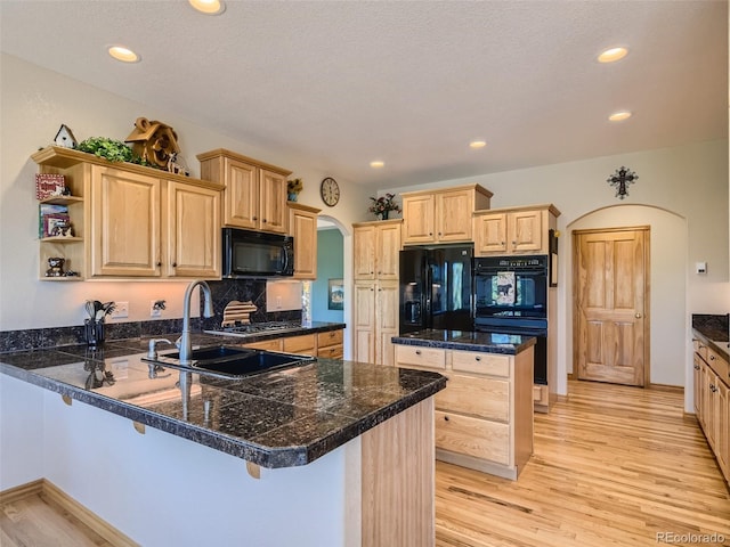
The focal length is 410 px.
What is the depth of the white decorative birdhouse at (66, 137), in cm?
249.4
